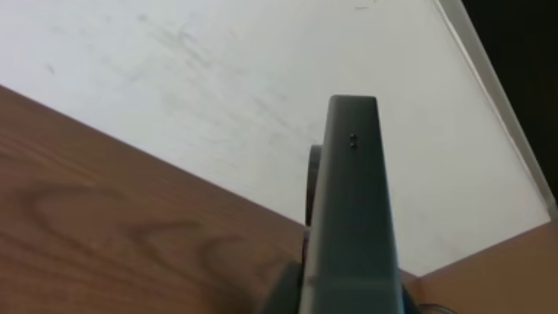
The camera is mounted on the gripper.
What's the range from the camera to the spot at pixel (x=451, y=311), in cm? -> 108cm
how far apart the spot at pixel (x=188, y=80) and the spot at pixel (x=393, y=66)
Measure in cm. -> 22cm
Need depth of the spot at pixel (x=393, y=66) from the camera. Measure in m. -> 0.51m
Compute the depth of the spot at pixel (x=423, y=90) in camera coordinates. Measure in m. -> 0.56m
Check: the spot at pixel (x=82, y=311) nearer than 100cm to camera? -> yes
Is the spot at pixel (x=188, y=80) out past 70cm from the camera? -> no
